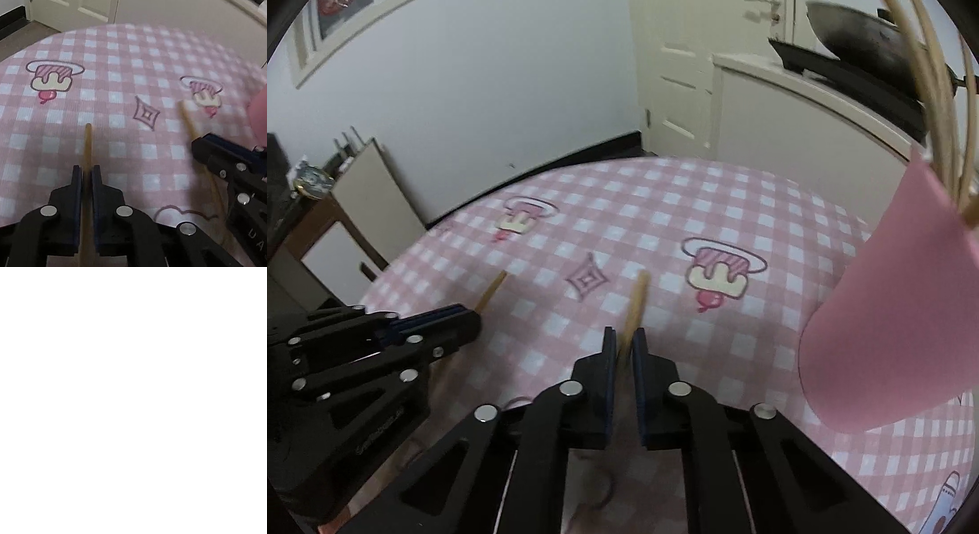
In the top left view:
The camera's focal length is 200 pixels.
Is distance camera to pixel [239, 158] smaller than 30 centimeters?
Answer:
Yep
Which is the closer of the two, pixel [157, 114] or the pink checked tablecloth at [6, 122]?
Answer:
pink checked tablecloth at [6, 122]
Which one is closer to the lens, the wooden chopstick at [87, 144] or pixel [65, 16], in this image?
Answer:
wooden chopstick at [87, 144]
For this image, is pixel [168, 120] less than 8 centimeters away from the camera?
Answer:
Nope
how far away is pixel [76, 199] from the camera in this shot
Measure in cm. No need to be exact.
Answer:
9
